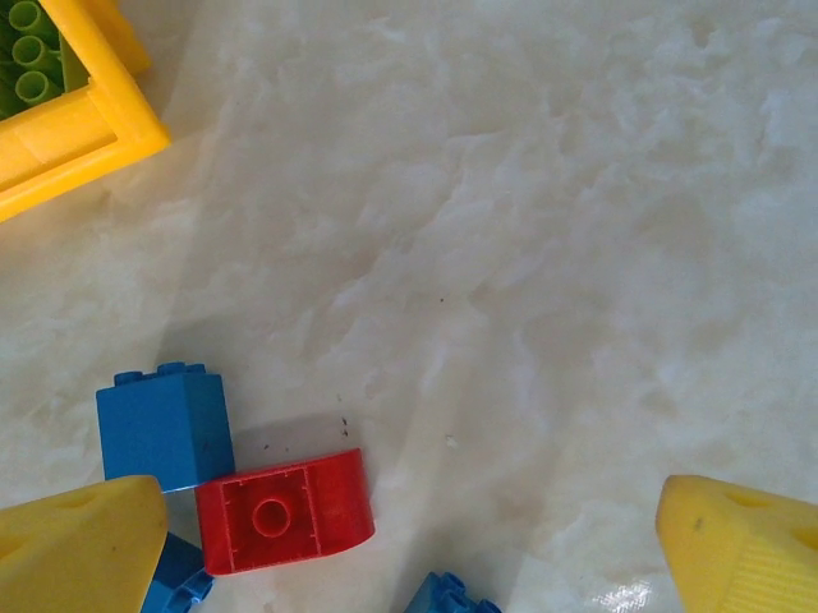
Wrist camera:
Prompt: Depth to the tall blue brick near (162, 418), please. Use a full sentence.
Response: The camera sees the tall blue brick near (162, 418) at a depth of 169 mm.

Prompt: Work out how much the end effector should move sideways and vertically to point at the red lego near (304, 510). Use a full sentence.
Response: For a straight-on approach to the red lego near (304, 510), shift the end effector 36 mm to the left and 65 mm down.

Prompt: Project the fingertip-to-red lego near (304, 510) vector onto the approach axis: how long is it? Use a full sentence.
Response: The forward offset of the red lego near (304, 510) from the gripper's fingertips along the gripper's pointing direction is 58 mm.

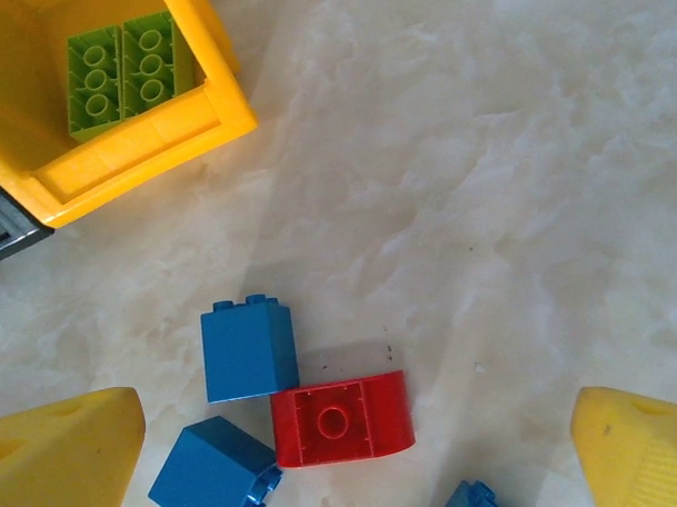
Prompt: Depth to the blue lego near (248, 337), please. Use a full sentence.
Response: The camera sees the blue lego near (248, 337) at a depth of 188 mm.

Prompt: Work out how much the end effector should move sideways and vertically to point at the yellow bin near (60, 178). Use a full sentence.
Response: For a straight-on approach to the yellow bin near (60, 178), shift the end effector 143 mm to the left and 10 mm up.

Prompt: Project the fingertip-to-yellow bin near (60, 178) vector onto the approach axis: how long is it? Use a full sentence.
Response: The forward offset of the yellow bin near (60, 178) from the gripper's fingertips along the gripper's pointing direction is 134 mm.

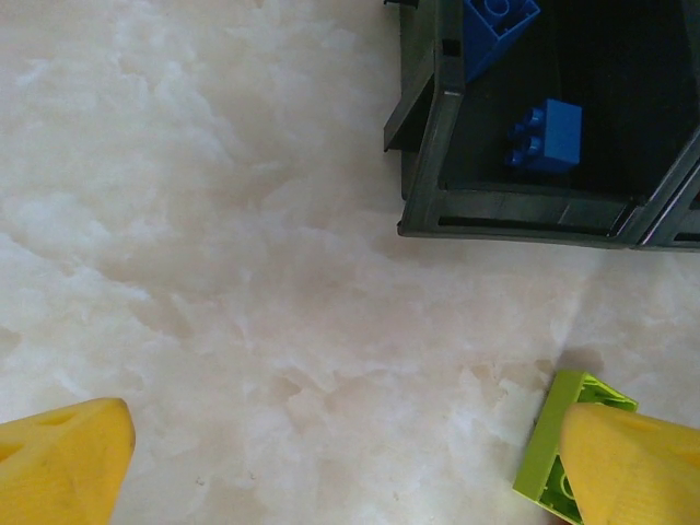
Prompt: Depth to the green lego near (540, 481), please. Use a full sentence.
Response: The camera sees the green lego near (540, 481) at a depth of 190 mm.

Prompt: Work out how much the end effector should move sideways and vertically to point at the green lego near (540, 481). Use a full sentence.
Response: For a straight-on approach to the green lego near (540, 481), shift the end effector 87 mm to the right and 98 mm down.

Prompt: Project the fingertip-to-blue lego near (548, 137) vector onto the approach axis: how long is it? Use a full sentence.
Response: The forward offset of the blue lego near (548, 137) from the gripper's fingertips along the gripper's pointing direction is 146 mm.

